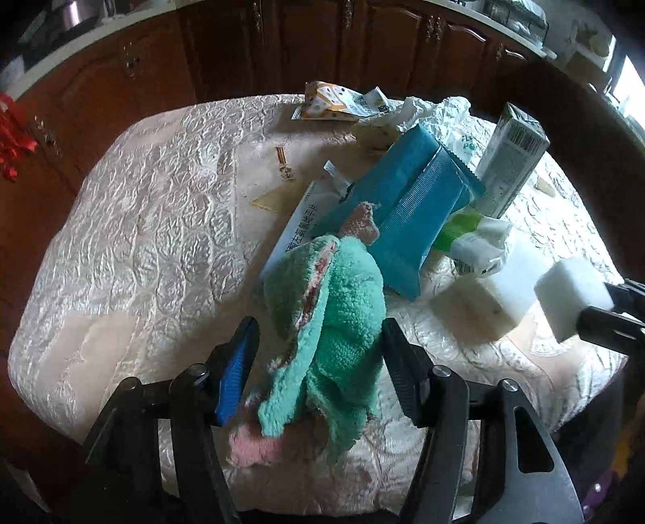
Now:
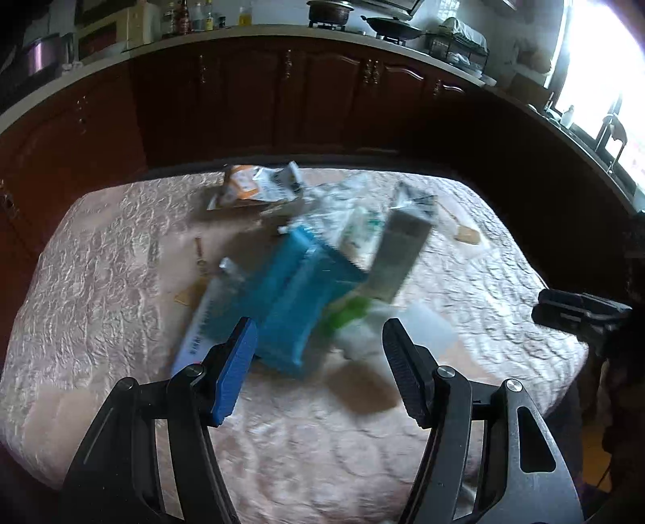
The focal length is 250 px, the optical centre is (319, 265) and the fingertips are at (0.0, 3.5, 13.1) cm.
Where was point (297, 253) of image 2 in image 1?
[427, 150]
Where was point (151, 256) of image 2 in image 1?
[222, 164]
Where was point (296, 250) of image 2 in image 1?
[425, 147]
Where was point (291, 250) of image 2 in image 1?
[421, 145]
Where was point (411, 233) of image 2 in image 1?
[528, 148]
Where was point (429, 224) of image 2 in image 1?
[544, 143]
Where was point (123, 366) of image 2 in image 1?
[178, 281]
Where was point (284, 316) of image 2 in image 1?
[411, 216]
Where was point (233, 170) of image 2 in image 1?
[318, 85]
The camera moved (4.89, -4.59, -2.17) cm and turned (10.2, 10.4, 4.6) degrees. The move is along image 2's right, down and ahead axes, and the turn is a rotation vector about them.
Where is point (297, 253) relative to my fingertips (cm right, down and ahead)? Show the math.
Same point in image 1: (427, 150)
Lens distortion: too large to triangulate
Depth ≈ 18.6 cm
Right of the camera = (x - centre x) * depth / focal length = (297 - 319) * 18.6 / 250 = -1.6 cm
Down from the camera = (y - centre y) * depth / focal length = (253 - 265) * 18.6 / 250 = -0.9 cm
Offset = (right, down, depth) - fingertips = (-1.6, -0.9, 18.6) - (0.0, 3.5, 13.1) = (-1.6, -4.4, 5.5) cm
Between the fingers? no
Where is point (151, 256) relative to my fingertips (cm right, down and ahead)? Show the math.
Same point in image 1: (222, 164)
Lens distortion: too large to triangulate
Depth ≈ 25.0 cm
Right of the camera ≈ -20.1 cm
Down from the camera ≈ -1.1 cm
Offset = (right, down, depth) - fingertips = (-20.1, -1.1, 25.0) - (0.0, 3.5, 13.1) = (-20.1, -4.6, 11.9) cm
Between the fingers? no
